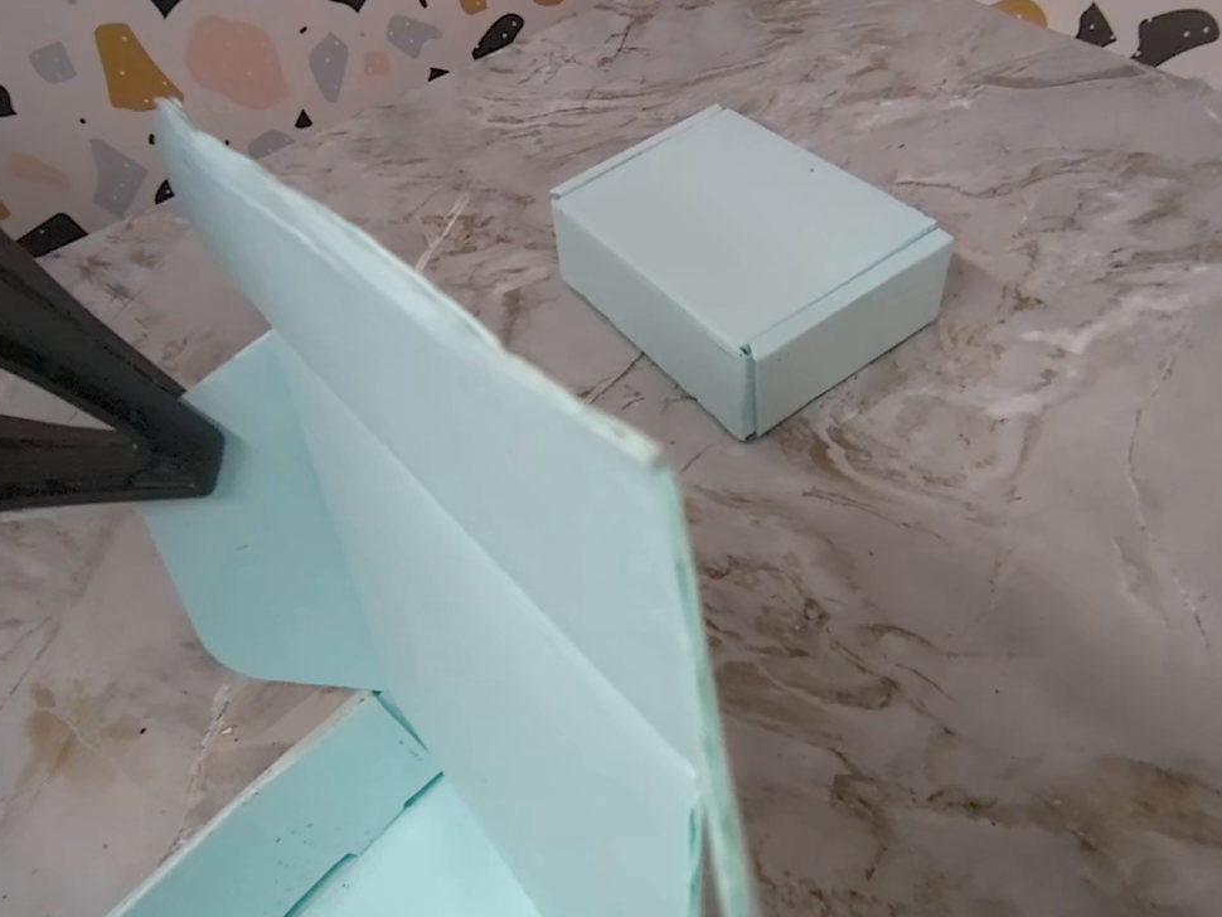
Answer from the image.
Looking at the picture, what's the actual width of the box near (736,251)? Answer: Something like 11.0 cm.
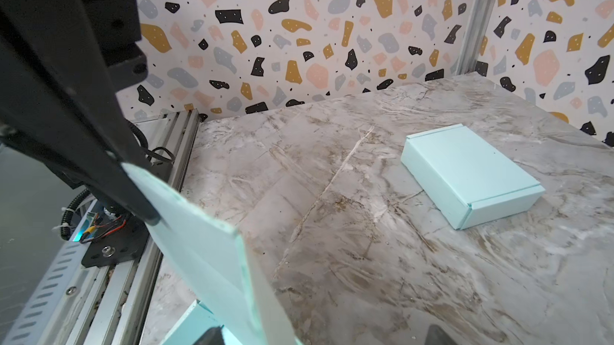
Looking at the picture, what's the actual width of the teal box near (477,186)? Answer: Something like 15.5 cm.
